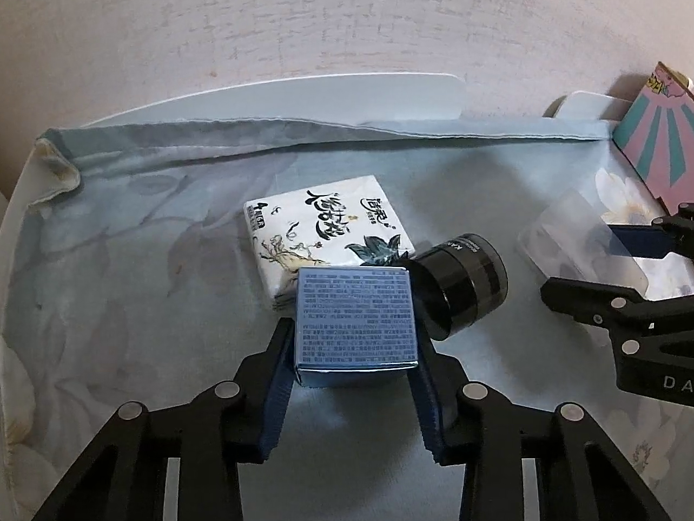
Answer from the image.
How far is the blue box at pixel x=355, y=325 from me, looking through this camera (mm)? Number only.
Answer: 100
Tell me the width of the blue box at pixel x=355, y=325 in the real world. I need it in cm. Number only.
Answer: 3.6
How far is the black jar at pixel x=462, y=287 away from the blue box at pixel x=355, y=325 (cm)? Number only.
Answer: 4.6
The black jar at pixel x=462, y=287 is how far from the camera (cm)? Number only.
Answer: 12.1
